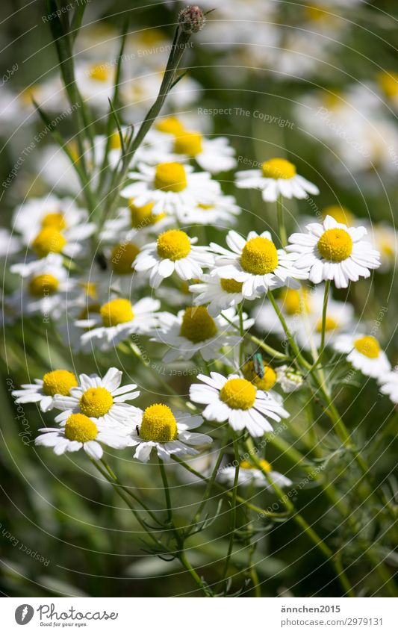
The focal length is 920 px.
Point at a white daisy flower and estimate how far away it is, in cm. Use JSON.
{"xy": [256, 263], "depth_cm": 21.8}
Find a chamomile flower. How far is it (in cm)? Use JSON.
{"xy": [171, 187], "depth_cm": 25.5}
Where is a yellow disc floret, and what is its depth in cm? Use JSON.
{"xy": [158, 424], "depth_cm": 21.2}
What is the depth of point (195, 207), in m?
0.257
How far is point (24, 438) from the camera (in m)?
0.317
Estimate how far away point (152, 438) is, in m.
0.212
